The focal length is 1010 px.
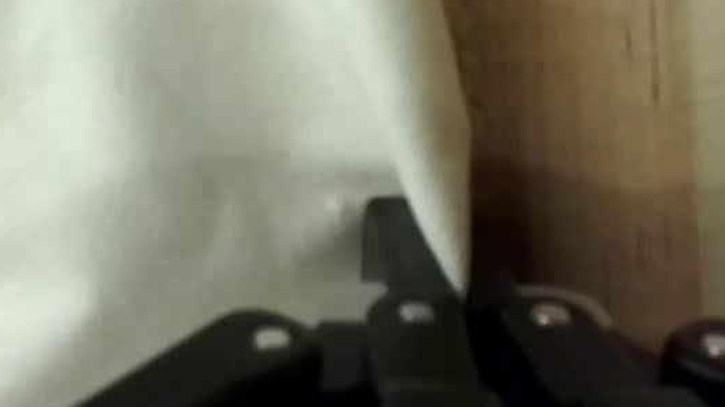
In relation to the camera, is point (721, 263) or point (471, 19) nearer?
point (721, 263)

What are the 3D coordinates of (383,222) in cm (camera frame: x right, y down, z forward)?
(0.3, 0.3, 15.8)

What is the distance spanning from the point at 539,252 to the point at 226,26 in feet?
0.211

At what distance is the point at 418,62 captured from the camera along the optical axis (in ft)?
0.488

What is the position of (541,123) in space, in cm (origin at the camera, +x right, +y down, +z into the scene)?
(2.9, -1.3, 17.0)

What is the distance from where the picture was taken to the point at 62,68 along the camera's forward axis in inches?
6.89

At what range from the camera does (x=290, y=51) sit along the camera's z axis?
16.7 cm

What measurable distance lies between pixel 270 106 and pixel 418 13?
0.032 meters

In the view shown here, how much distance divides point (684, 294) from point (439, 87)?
0.159 ft

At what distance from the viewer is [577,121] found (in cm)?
16.7

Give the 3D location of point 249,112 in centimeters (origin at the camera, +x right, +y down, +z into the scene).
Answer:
(-1.9, -1.5, 16.9)

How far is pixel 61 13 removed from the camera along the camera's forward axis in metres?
0.176

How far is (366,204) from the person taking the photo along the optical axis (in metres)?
0.166

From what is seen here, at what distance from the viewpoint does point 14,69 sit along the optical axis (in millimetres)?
182

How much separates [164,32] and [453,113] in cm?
5.3

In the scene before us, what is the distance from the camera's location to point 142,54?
169 mm

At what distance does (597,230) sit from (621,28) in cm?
3.2

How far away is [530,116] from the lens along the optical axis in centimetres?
17.1
